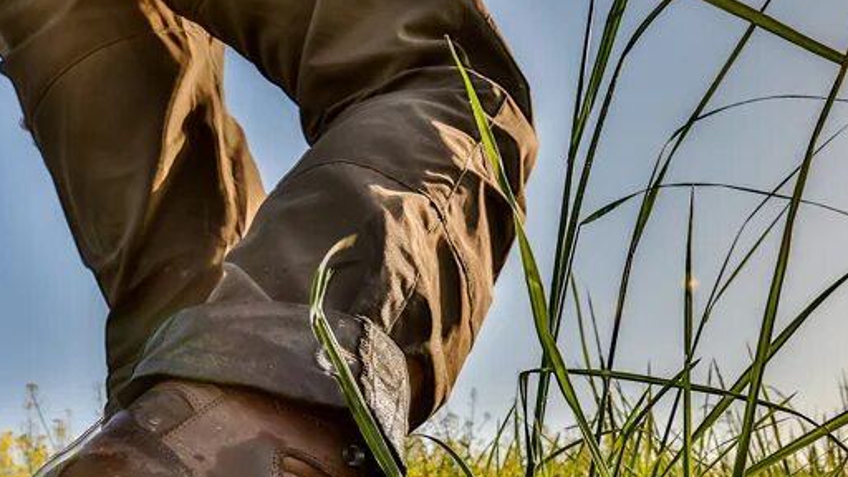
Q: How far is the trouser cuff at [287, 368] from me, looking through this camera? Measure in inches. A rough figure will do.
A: 36 inches.
